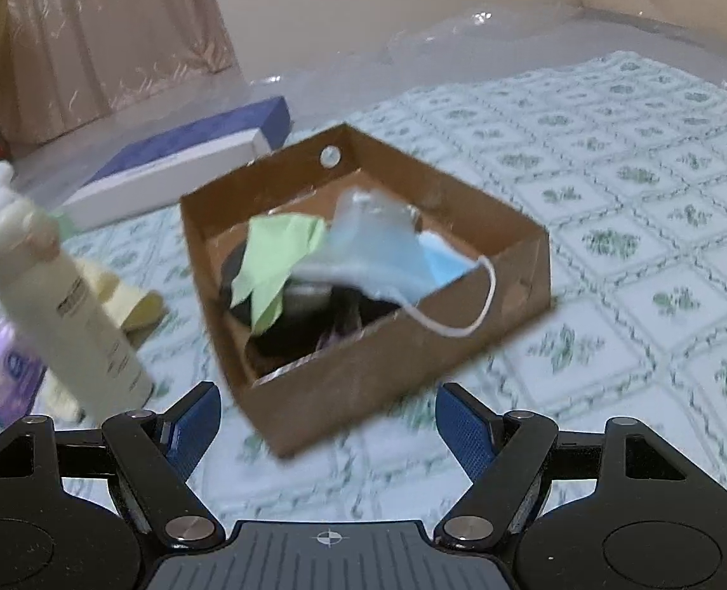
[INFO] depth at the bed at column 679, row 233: 341 mm
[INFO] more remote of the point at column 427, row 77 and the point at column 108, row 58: The point at column 108, row 58
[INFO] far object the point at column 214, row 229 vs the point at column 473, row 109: The point at column 473, row 109
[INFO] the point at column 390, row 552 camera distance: 55 mm
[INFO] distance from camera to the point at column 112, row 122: 1639 mm
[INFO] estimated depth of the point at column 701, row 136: 459 mm
